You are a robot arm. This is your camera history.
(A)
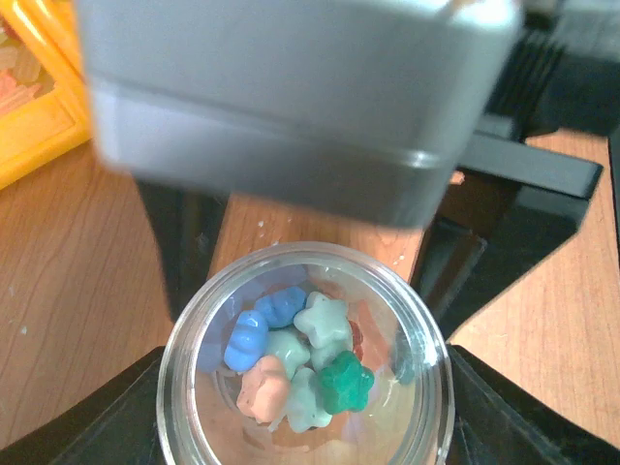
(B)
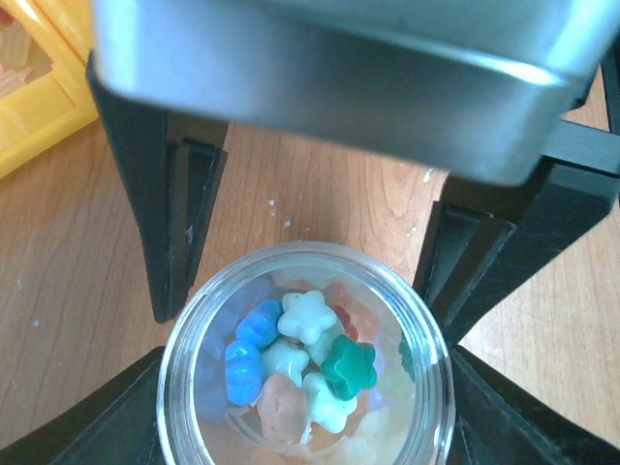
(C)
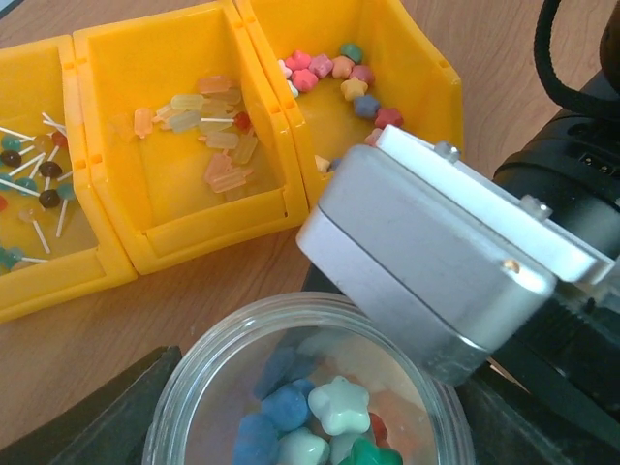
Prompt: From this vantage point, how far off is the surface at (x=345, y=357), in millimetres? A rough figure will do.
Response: 114 millimeters.

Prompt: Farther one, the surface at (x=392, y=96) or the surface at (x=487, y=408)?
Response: The surface at (x=392, y=96).

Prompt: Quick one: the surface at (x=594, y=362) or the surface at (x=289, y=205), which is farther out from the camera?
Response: The surface at (x=289, y=205).

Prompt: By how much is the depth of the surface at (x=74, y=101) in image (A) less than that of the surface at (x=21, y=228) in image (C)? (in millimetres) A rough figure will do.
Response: 90 millimeters.

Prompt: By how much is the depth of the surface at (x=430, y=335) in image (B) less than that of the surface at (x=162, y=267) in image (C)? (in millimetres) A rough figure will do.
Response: 156 millimeters.

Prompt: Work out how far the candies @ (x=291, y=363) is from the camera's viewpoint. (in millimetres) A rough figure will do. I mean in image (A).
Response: 147 millimeters.

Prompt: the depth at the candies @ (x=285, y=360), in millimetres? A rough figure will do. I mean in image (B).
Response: 147 millimeters.

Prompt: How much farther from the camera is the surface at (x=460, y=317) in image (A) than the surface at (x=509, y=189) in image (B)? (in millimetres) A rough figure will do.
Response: 21 millimeters.

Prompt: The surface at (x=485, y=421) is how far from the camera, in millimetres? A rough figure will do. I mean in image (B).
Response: 69 millimeters.

